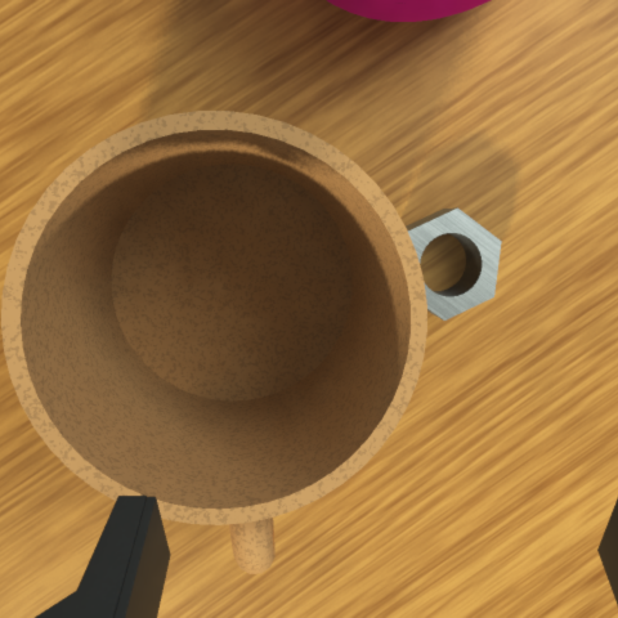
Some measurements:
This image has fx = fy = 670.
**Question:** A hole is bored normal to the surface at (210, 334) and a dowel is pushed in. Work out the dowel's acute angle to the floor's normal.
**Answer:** 0 degrees

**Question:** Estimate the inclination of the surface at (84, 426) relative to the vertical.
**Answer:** 0 degrees

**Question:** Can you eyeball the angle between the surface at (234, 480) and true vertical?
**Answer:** 0 degrees

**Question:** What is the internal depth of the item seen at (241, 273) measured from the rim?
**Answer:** 84 millimeters

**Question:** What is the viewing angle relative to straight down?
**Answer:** 9 degrees

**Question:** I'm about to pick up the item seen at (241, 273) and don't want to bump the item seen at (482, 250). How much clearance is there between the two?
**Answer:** 11 millimeters

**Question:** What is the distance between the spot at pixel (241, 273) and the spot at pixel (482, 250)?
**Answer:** 79 millimeters

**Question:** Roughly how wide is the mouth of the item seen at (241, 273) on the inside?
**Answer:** 79 millimeters

